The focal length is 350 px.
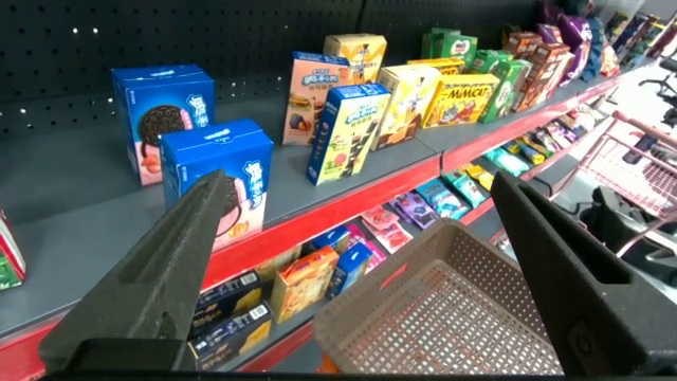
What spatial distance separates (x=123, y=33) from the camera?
49.3 cm

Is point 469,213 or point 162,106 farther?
point 469,213

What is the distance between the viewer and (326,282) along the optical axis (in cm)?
85.6

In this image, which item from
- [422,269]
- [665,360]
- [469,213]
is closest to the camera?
[665,360]

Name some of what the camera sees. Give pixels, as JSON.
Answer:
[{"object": "mesh cart basket", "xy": [444, 296]}]

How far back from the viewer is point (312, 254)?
2.548ft

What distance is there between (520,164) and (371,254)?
3.765 ft

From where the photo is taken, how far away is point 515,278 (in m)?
0.59

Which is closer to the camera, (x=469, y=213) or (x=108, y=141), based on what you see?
(x=108, y=141)

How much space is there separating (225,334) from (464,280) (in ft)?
1.55

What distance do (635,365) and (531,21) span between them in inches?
59.35

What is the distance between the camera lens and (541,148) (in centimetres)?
179.7

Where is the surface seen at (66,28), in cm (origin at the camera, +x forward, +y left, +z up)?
(45.1, 35.3, 21.0)

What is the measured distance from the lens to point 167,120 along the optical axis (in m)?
0.43

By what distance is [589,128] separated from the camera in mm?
2154

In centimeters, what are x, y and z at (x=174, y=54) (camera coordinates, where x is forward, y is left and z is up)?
(55.3, 25.9, 21.6)

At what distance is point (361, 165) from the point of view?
56.8 centimetres

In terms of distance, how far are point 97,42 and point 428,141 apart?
0.59 metres
